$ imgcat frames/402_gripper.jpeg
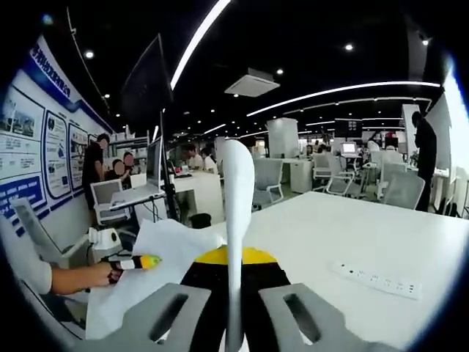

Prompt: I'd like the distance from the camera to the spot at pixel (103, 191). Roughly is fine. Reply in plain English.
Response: The camera depth at the spot at pixel (103, 191) is 136 cm.

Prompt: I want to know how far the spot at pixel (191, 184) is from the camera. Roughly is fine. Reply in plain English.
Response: From the viewpoint of this photo, the spot at pixel (191, 184) is 194 cm away.

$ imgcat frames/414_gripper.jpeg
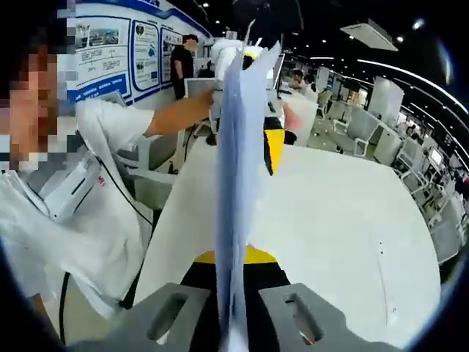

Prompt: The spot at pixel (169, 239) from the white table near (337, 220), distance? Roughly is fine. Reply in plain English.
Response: The distance of the spot at pixel (169, 239) from the white table near (337, 220) is about 42 cm.

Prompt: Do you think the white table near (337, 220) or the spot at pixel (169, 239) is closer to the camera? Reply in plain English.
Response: Between the white table near (337, 220) and the spot at pixel (169, 239), the one more in the foreground is the spot at pixel (169, 239).

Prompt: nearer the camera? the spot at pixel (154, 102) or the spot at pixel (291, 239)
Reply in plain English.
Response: Of the spot at pixel (291, 239) and the spot at pixel (154, 102), the one nearer the lens is the spot at pixel (291, 239).

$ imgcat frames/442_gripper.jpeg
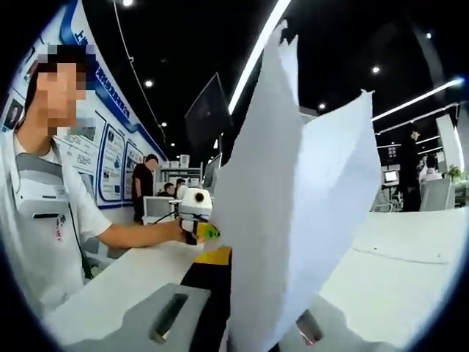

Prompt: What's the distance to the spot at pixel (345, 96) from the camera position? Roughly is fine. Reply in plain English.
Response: From the viewpoint of this photo, the spot at pixel (345, 96) is 236 cm away.

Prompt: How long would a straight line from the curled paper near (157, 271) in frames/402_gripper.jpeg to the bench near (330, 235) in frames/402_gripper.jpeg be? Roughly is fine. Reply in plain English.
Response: The distance from the curled paper near (157, 271) in frames/402_gripper.jpeg to the bench near (330, 235) in frames/402_gripper.jpeg is 55 cm.

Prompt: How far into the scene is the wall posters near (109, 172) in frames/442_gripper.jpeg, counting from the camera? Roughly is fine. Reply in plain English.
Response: In camera coordinates, the wall posters near (109, 172) in frames/442_gripper.jpeg has a depth of 175 cm.

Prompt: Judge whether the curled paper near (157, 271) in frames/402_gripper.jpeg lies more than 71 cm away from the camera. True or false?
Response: False

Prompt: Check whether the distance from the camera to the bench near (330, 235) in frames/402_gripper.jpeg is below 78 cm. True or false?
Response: True

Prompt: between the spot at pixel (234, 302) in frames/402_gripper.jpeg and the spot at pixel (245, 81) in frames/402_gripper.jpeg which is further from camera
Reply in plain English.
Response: Checking the spot at pixel (234, 302) in frames/402_gripper.jpeg against the spot at pixel (245, 81) in frames/402_gripper.jpeg, the farther from the camera turns out to be the spot at pixel (245, 81) in frames/402_gripper.jpeg.

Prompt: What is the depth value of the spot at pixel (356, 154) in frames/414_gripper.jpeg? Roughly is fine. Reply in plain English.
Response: The z-distance from the camera to the spot at pixel (356, 154) in frames/414_gripper.jpeg is 152 cm.

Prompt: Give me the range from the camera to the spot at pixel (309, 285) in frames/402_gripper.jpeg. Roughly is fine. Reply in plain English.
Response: The camera sees the spot at pixel (309, 285) in frames/402_gripper.jpeg at a depth of 25 cm.

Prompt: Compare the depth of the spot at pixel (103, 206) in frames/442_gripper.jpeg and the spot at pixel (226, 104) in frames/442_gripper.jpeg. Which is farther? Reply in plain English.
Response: Of the spot at pixel (103, 206) in frames/442_gripper.jpeg and the spot at pixel (226, 104) in frames/442_gripper.jpeg, the more distant from the viewpoint is the spot at pixel (103, 206) in frames/442_gripper.jpeg.

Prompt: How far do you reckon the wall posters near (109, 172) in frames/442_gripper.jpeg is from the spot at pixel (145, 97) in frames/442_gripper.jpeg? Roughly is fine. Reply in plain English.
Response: In the real scene, the wall posters near (109, 172) in frames/442_gripper.jpeg and the spot at pixel (145, 97) in frames/442_gripper.jpeg are separated by 178 cm, point to point.

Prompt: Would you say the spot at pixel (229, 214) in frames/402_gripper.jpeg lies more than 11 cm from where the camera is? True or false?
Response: False

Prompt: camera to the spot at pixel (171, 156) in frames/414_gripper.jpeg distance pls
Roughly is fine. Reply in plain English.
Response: Measured from the camera, the spot at pixel (171, 156) in frames/414_gripper.jpeg is 100 cm away.

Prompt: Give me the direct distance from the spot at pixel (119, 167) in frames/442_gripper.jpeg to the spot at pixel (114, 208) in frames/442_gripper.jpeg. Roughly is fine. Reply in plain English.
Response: The direct distance between the spot at pixel (119, 167) in frames/442_gripper.jpeg and the spot at pixel (114, 208) in frames/442_gripper.jpeg works out to 69 cm.

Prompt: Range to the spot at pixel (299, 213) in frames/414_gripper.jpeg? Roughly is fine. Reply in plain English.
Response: The spot at pixel (299, 213) in frames/414_gripper.jpeg is at a depth of 36 cm.

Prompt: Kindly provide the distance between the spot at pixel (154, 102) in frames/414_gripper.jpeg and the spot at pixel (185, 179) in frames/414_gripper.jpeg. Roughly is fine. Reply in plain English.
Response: The distance from the spot at pixel (154, 102) in frames/414_gripper.jpeg to the spot at pixel (185, 179) in frames/414_gripper.jpeg is 226 cm.

